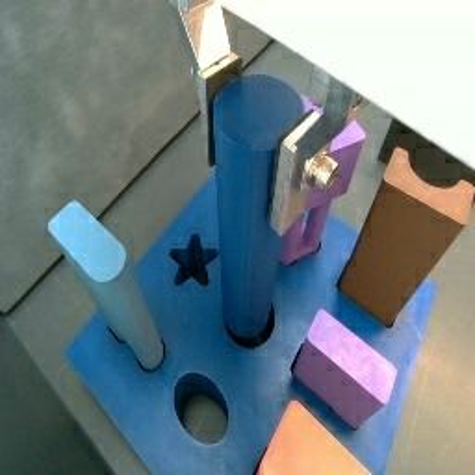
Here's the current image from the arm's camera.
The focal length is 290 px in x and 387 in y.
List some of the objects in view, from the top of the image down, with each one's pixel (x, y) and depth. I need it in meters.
1. brown block: [410, 223]; 0.178 m
2. purple block: [305, 234]; 0.258 m
3. light blue block: [102, 264]; 0.150 m
4. purple block: [346, 372]; 0.173 m
5. blue shape sorting board: [256, 383]; 0.220 m
6. orange block: [301, 446]; 0.110 m

